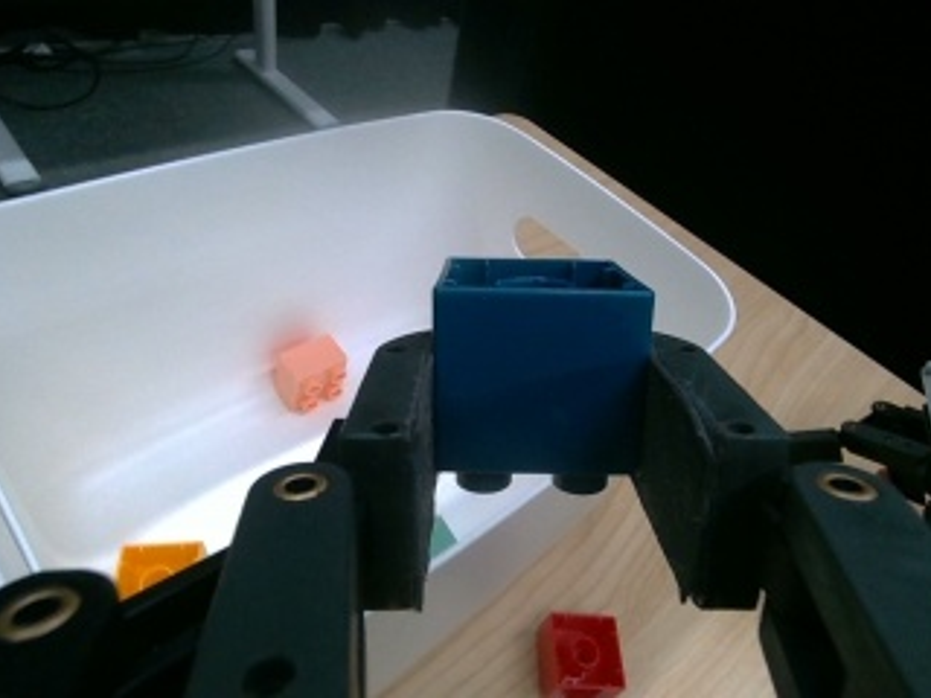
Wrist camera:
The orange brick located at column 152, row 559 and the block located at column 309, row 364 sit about 12 centimeters from each other.
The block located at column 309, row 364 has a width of 4 centimeters.
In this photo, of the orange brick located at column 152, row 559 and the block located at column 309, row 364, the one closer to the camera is the orange brick.
